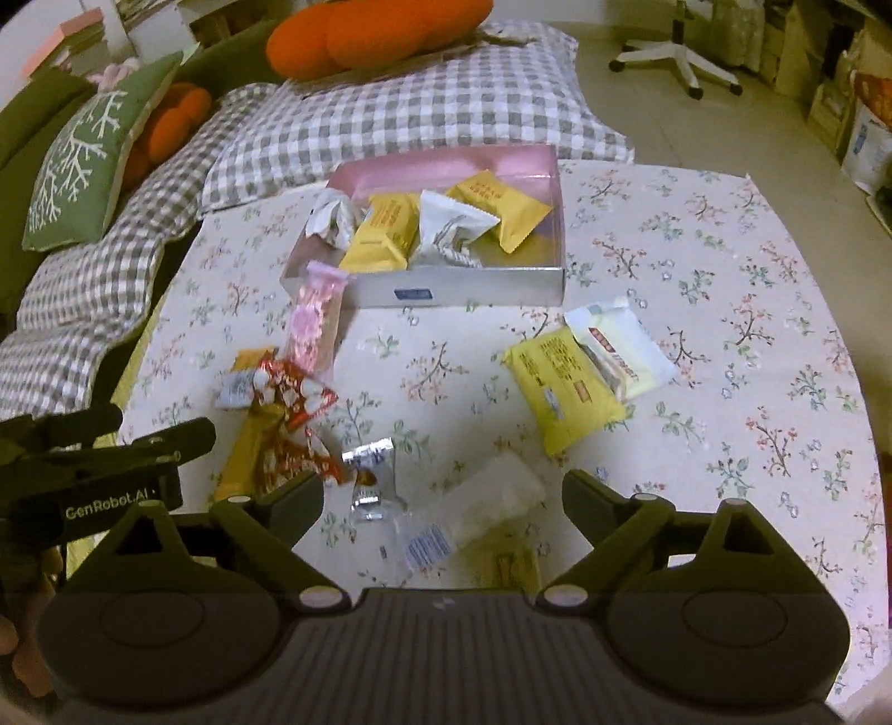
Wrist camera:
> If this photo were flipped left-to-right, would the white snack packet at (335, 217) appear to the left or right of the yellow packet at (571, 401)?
right
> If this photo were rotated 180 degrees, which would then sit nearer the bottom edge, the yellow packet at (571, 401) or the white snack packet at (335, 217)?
the white snack packet
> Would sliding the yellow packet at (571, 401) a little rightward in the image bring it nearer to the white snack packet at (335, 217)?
no
